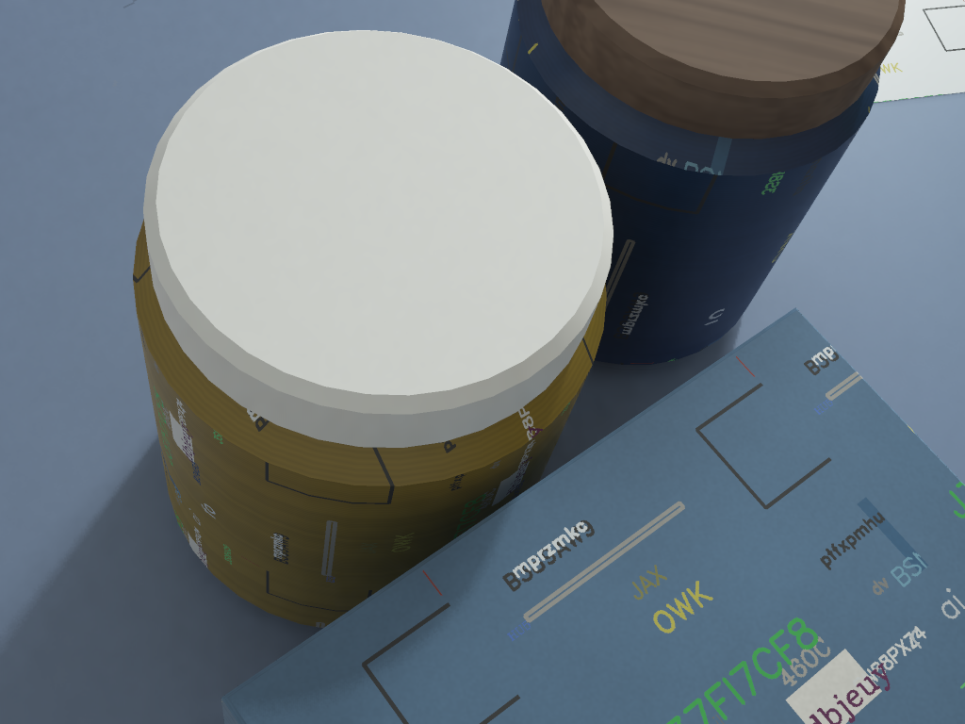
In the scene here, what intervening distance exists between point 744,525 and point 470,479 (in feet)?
0.14

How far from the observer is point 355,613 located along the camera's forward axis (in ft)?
0.60

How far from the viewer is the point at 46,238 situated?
0.961ft

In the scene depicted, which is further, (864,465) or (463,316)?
(864,465)

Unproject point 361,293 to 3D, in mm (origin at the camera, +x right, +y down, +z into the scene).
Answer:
(-18, -10, 182)

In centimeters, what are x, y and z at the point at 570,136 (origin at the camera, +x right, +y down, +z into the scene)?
(1.4, -3.7, 20.3)

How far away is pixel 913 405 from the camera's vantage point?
12.04 inches

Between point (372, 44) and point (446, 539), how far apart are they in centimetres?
8.5

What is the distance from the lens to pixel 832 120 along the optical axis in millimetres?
236

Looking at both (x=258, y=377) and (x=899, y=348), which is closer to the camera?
(x=258, y=377)

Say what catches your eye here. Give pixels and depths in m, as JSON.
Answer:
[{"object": "jar", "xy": [362, 307], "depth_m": 0.181}]

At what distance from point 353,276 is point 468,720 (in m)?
0.07

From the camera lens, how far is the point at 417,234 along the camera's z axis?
189 mm

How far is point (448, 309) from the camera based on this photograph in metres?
0.18

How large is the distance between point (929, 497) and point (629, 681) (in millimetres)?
62

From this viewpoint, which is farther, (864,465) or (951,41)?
(951,41)

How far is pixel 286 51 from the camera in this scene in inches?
7.98

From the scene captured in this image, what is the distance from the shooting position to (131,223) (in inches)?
11.74
